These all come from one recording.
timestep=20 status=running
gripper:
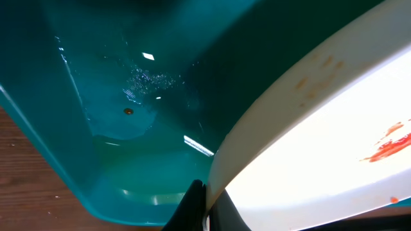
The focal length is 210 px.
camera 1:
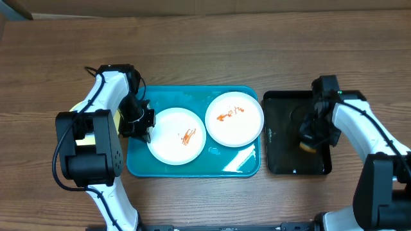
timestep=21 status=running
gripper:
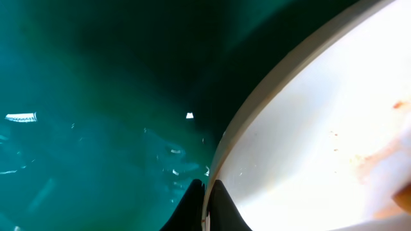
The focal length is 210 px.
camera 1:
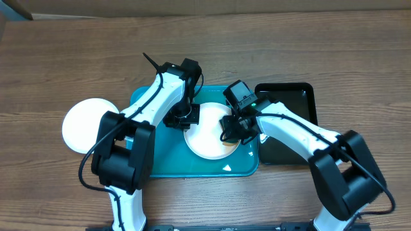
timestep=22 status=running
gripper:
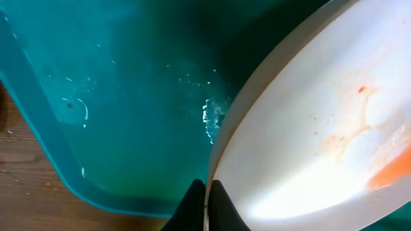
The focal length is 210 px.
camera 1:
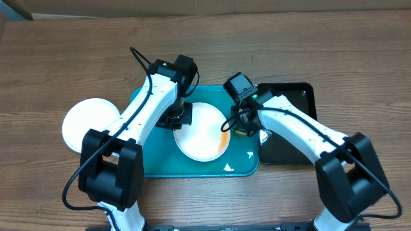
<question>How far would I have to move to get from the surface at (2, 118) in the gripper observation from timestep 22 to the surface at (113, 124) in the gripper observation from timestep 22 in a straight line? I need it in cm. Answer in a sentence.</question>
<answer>The direct distance between the surface at (2, 118) in the gripper observation from timestep 22 and the surface at (113, 124) in the gripper observation from timestep 22 works out to 11.4 cm.</answer>
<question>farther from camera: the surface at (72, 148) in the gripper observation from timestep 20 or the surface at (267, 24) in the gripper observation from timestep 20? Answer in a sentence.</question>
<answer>Given the surface at (72, 148) in the gripper observation from timestep 20 and the surface at (267, 24) in the gripper observation from timestep 20, the farther one from the lens is the surface at (72, 148) in the gripper observation from timestep 20.</answer>
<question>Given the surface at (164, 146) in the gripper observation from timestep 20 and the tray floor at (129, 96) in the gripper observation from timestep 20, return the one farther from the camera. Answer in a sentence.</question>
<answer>Looking at the surface at (164, 146) in the gripper observation from timestep 20 and the tray floor at (129, 96) in the gripper observation from timestep 20, the one further back is the surface at (164, 146) in the gripper observation from timestep 20.</answer>
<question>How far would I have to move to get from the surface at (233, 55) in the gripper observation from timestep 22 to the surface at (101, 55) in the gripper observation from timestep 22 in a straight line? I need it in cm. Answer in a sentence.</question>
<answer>The estimated distance from the surface at (101, 55) in the gripper observation from timestep 22 to the surface at (233, 55) in the gripper observation from timestep 22 is 9.1 cm.</answer>
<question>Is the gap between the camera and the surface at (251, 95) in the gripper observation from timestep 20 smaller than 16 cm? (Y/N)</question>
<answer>Y</answer>
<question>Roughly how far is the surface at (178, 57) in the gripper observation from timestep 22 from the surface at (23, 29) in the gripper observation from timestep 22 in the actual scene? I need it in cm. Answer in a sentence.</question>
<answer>The surface at (23, 29) in the gripper observation from timestep 22 lies at a distance from the surface at (178, 57) in the gripper observation from timestep 22 of about 10.8 cm.</answer>
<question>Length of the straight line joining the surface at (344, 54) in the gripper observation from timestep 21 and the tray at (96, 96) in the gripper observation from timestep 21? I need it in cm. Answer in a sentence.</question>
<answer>Between the surface at (344, 54) in the gripper observation from timestep 21 and the tray at (96, 96) in the gripper observation from timestep 21, the distance is 10.4 cm.</answer>
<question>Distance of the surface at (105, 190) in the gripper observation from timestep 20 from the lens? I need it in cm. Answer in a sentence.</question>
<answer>Measured from the camera, the surface at (105, 190) in the gripper observation from timestep 20 is 13.6 cm away.</answer>
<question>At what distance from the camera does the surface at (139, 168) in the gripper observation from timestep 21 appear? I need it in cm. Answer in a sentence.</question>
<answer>The range from the camera to the surface at (139, 168) in the gripper observation from timestep 21 is 12.5 cm.</answer>
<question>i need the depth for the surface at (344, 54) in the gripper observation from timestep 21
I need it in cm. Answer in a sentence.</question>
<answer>The depth of the surface at (344, 54) in the gripper observation from timestep 21 is 7.6 cm.</answer>
